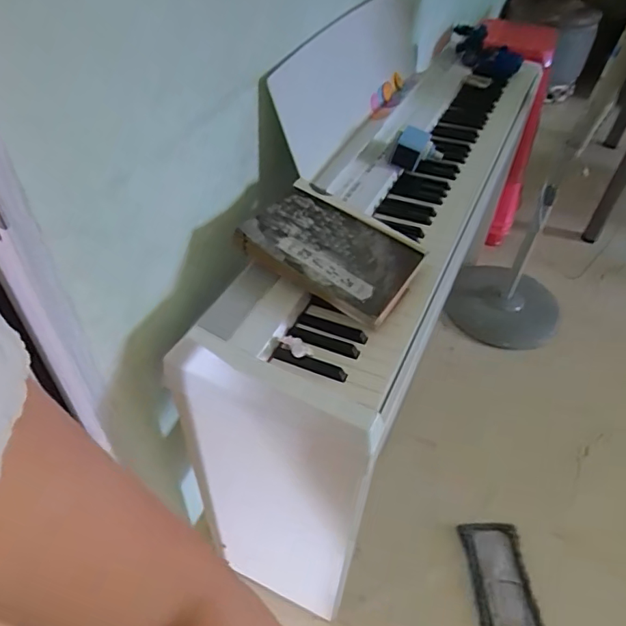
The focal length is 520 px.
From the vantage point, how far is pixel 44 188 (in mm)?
424

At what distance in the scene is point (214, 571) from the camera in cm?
31.2

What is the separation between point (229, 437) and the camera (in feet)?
2.173

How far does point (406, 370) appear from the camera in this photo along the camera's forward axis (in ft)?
2.238

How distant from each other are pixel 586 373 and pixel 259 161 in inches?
47.73

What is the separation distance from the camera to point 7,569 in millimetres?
230

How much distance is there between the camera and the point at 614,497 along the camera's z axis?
1.273 metres

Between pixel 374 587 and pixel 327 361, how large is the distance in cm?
71.4

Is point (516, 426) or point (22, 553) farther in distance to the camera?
point (516, 426)

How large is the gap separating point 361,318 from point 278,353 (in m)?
0.114

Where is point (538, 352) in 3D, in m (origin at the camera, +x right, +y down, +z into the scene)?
(0.682, 0.119, 1.560)

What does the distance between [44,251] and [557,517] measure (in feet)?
4.249

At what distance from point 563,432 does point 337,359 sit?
102.4cm

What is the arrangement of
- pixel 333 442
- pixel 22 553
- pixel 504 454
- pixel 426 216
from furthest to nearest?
pixel 504 454 → pixel 426 216 → pixel 333 442 → pixel 22 553

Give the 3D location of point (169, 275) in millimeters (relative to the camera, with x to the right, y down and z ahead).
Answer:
(-194, -50, 695)

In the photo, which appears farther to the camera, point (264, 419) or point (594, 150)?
point (594, 150)

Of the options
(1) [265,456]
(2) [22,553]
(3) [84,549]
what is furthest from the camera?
(1) [265,456]

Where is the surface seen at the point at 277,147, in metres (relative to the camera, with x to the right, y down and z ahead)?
(-0.052, -0.238, 0.740)

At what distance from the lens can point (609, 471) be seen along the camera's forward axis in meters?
1.307

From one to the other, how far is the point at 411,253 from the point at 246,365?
0.954 ft

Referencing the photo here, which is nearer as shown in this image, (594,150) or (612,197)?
(612,197)

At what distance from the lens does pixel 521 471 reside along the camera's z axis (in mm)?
1329

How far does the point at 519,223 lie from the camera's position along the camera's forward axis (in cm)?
194.2
